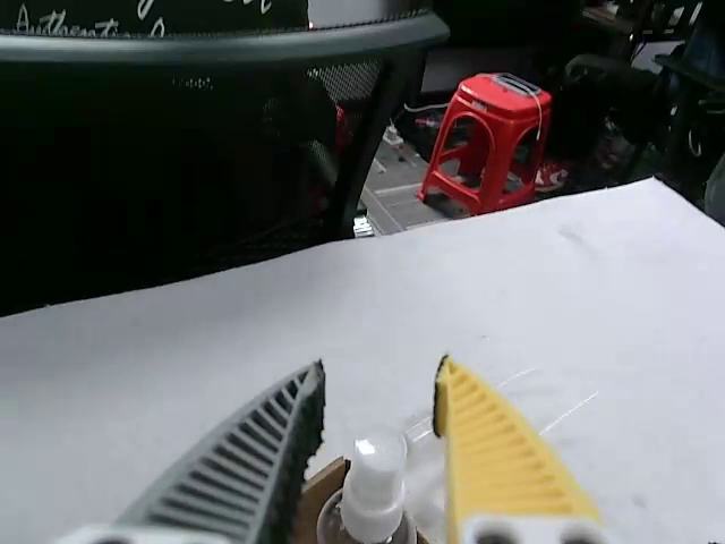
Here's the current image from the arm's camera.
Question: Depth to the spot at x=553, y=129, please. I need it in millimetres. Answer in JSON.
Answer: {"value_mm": 1689}

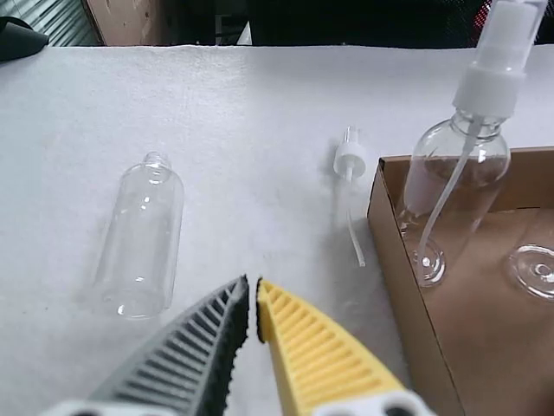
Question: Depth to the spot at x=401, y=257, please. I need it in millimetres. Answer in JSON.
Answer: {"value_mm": 198}

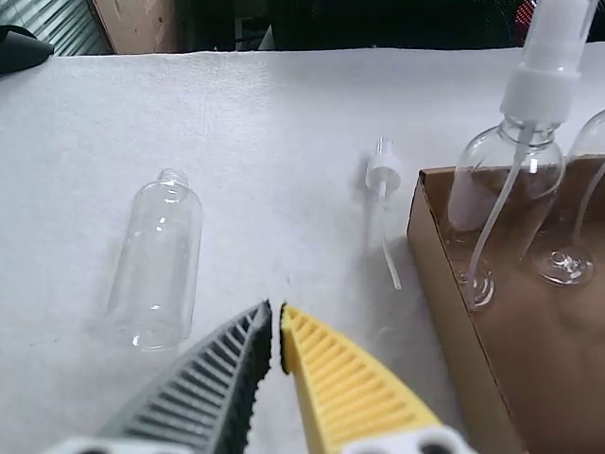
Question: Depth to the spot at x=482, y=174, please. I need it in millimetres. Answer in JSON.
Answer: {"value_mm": 175}

